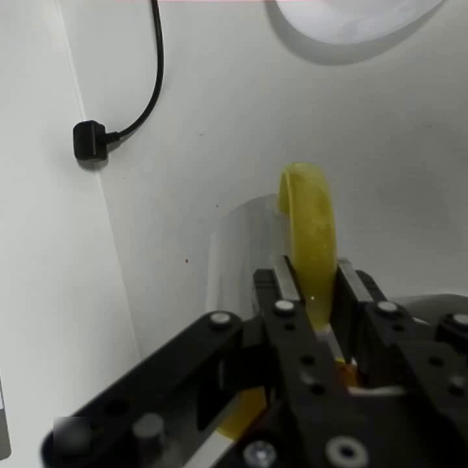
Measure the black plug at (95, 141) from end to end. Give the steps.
Real span ≈ 4.9 cm
Opposite edges: (94, 161), (97, 122)
Span in pixels = sqrt((97 - 94)^2 + (161 - 122)^2) = 39 px
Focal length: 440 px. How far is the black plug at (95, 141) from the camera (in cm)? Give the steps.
Depth = focal length * real span / span in pixels = 440 * 4.9 / 39 = 55.3 cm
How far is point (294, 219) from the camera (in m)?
0.161
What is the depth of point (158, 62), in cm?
50.5
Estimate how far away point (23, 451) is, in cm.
44.1
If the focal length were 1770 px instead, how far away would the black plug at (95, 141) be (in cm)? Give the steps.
Depth = focal length * real span / span in pixels = 1770 * 4.9 / 39 = 222.4 cm
